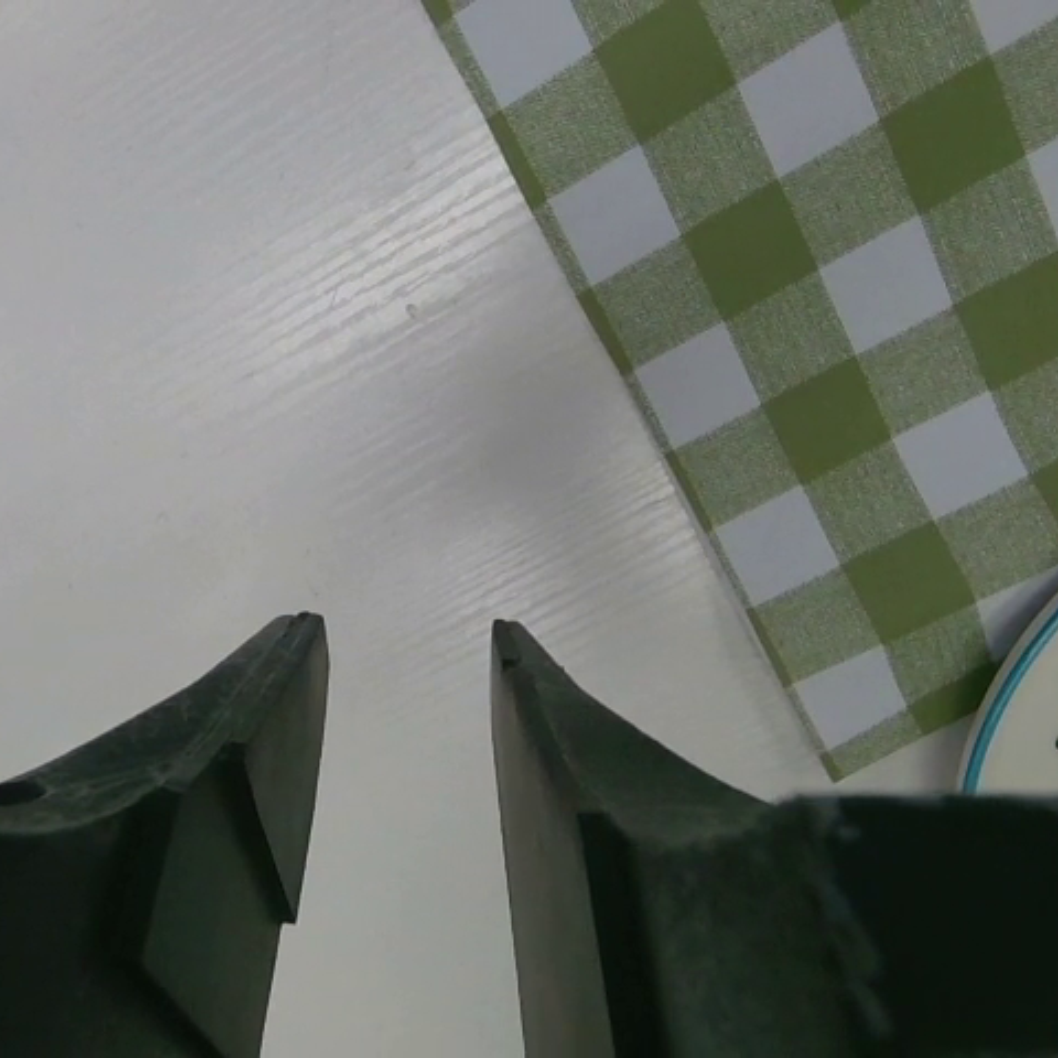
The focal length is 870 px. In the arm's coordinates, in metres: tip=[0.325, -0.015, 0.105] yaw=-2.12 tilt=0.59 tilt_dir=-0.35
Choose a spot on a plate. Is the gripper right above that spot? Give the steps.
Plate: at (1050, 728)
Going straight down, the gripper lands at: (463, 491)
Error right in the image ≈ 0.163 m
Error up in the image ≈ -0.060 m
Image right, in the arm's axes = (cos(yaw), sin(yaw)) = (cos(-2.12), sin(-2.12)) = (-0.522, -0.853)
Image up, in the arm's axes = (-sin(yaw), cos(yaw)) = (0.853, -0.522)
Move = error right × image right + error up × image up = 0.163 × (-0.522, -0.853) + (-0.060) × (0.853, -0.522) = (-0.136, -0.108) m
Target = tip + move = (0.325, -0.015) + (-0.136, -0.108) = (0.189, -0.123) m
Distance to move = √((-0.136)² + (-0.108)²) = 0.174 m
Lined up (within 0.02 m)? 0.174 ≥ 0.02, so no
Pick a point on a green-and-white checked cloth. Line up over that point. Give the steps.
Green-and-white checked cloth: at (834, 219)
Going straight down, the gripper lands at: (463, 491)
Error right in the image ≈ 0.089 m
Error up in the image ≈ 0.072 m
Image right, in the arm's axes = (cos(yaw), sin(yaw)) = (cos(-2.12), sin(-2.12)) = (-0.522, -0.853)
Image up, in the arm's axes = (-sin(yaw), cos(yaw)) = (0.853, -0.522)
Move = error right × image right + error up × image up = 0.089 × (-0.522, -0.853) + 0.072 × (0.853, -0.522) = (0.015, -0.114) m
Target = tip + move = (0.325, -0.015) + (0.015, -0.114) = (0.340, -0.129) m
Distance to move = √(0.015² + (-0.114)²) = 0.115 m
Lined up to begin with (within 0.02 m)? 0.115 ≥ 0.02, so no
